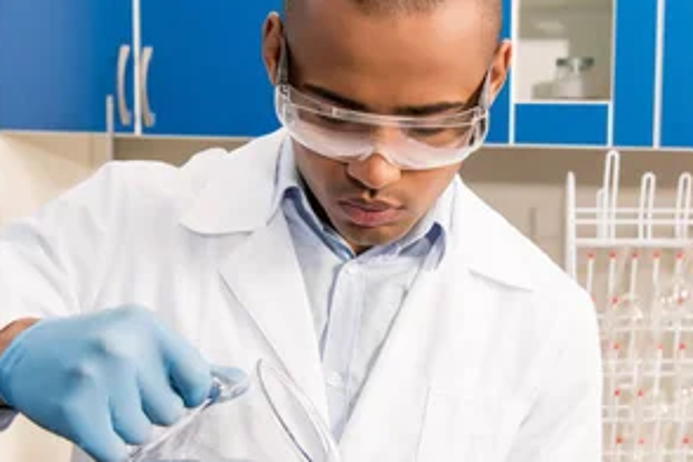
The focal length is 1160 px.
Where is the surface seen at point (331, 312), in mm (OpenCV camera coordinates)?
(-17, 94, 1337)

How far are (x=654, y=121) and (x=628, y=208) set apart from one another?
1.17ft

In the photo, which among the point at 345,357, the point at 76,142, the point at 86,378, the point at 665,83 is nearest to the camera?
the point at 86,378

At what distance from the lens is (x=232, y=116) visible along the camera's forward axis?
7.91 ft

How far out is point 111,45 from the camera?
8.20ft

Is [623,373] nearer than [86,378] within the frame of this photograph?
No

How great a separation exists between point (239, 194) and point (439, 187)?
0.32 metres

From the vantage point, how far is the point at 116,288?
4.51 feet

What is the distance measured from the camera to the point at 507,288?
4.54 ft

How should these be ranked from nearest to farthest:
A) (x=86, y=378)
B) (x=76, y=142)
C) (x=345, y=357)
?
(x=86, y=378)
(x=345, y=357)
(x=76, y=142)

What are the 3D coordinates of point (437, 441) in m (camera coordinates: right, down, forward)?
(0.10, 0.24, 1.29)

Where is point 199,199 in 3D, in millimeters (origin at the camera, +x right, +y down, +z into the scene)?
(-174, -37, 1403)

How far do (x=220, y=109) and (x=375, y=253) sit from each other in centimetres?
114

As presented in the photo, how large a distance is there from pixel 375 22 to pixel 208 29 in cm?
143

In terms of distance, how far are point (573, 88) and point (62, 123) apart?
1.10m

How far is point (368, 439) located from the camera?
4.12ft

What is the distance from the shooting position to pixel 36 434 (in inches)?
107

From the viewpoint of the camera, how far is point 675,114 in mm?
2112

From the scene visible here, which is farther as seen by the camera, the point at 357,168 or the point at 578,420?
the point at 578,420

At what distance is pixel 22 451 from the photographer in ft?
8.74

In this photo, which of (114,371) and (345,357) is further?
(345,357)

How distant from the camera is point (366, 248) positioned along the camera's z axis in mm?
1347

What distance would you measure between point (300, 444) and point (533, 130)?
1351 mm
